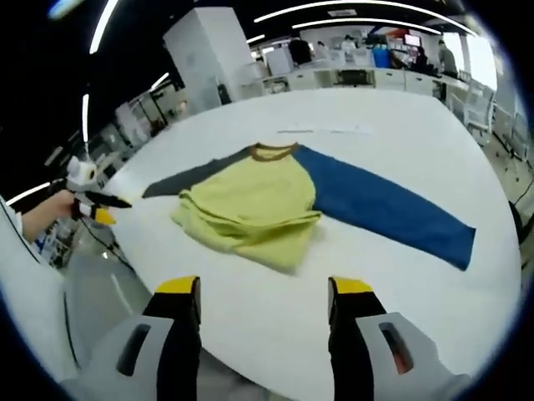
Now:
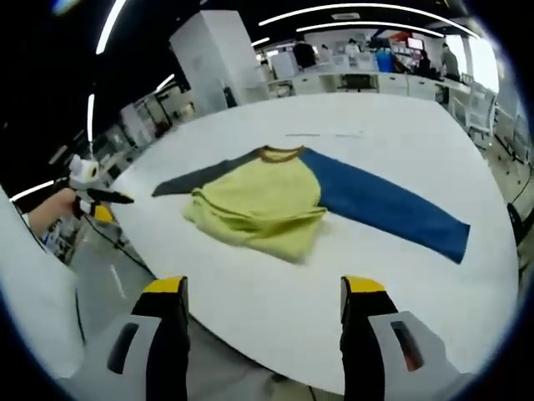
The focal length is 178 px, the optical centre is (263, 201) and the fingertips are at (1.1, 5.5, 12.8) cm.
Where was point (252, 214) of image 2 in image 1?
[241, 219]
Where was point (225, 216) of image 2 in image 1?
[213, 221]
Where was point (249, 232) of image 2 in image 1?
[236, 238]
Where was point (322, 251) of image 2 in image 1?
[316, 259]
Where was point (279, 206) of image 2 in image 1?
[270, 210]
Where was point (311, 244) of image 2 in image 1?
[304, 252]
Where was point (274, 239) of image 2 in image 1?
[264, 246]
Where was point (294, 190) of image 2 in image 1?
[287, 191]
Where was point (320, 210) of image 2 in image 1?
[314, 215]
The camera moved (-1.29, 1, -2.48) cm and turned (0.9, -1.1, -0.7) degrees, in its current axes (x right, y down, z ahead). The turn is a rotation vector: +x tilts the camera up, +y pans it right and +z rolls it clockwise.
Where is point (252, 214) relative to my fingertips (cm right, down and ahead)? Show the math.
Same point in image 1: (241, 219)
Lens distortion: small
With the camera's turn undone = (241, 219) rotated by (-0.9, 1.1, 0.7) degrees = (244, 222)
Shift in x = 244 − 252 = -8 px, too small to triangulate
Depth by eye ≈ 33.1 cm
Right of the camera = (x − centre x) × depth ÷ focal length = (252 − 263) × 33.1 ÷ 178 = -2.0 cm
Down from the camera = (y − centre y) × depth ÷ focal length = (214 − 201) × 33.1 ÷ 178 = 2.4 cm
From the fingertips = (right, down, depth) − fingertips = (-2.0, 2.4, 33.1) − (1.1, 5.5, 12.8) = (-3.1, -3.1, 20.3) cm
Between the fingers? no
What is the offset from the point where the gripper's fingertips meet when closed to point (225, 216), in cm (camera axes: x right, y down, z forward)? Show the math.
Same point in image 1: (213, 221)
Lens distortion: small
With the camera's turn undone = (213, 221) rotated by (-0.9, 1.1, 0.7) degrees = (216, 223)
Shift in x = 216 − 225 = -9 px, too small to triangulate
Depth by eye ≈ 33.8 cm
Right of the camera ≈ -7.4 cm
Down from the camera ≈ 3.0 cm
From the fingertips = (right, down, depth) − fingertips = (-7.4, 3.0, 33.8) − (1.1, 5.5, 12.8) = (-8.5, -2.5, 21.0) cm
Between the fingers? no
